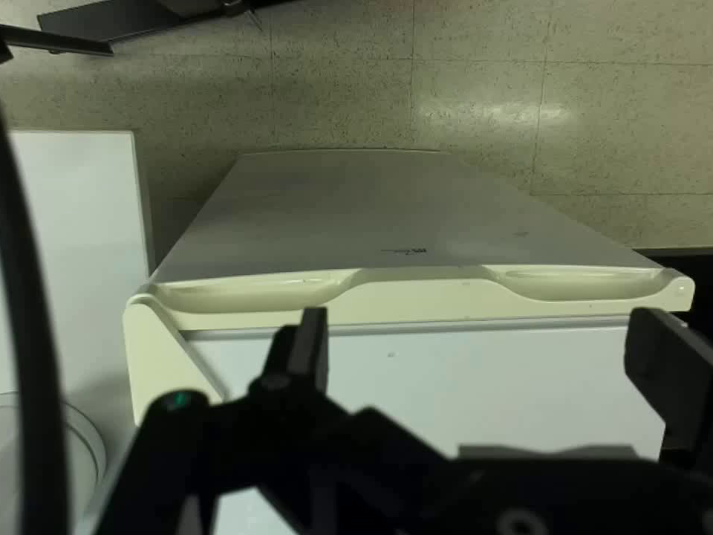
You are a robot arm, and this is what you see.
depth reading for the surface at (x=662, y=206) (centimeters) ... 115.8
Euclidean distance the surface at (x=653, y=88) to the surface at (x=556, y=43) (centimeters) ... 22.8
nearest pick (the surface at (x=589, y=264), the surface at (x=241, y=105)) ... surface at (x=589, y=264)
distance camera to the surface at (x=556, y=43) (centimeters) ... 103.0
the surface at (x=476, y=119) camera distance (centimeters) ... 106.3
